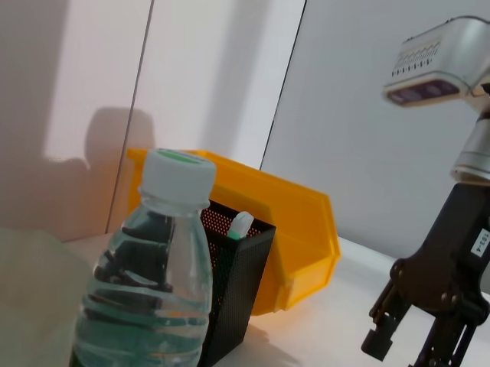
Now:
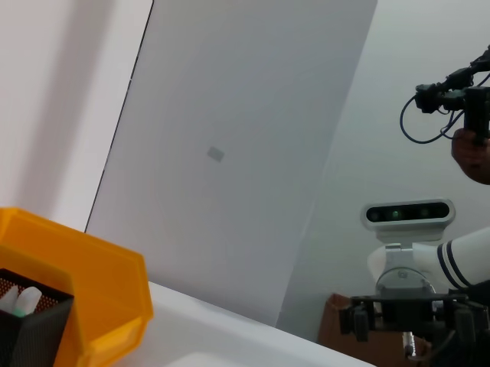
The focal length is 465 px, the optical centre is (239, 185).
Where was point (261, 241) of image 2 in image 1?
[445, 190]
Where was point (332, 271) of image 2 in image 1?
out of view
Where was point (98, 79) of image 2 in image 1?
[268, 25]
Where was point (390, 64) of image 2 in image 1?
out of view
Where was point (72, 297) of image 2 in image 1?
[274, 227]
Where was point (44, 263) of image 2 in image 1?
[244, 196]
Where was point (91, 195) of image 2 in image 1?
[262, 146]
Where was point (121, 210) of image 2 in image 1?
[290, 160]
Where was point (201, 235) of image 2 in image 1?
[375, 184]
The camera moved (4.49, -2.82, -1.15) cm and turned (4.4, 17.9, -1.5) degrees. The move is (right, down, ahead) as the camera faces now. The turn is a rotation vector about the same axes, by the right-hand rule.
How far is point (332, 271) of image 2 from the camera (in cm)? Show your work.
Match in image 1: out of view, so can't triangulate
Depth by eye: about 275.1 cm
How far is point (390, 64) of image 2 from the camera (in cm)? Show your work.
Match in image 1: out of view, so can't triangulate
Depth by eye: about 262.1 cm
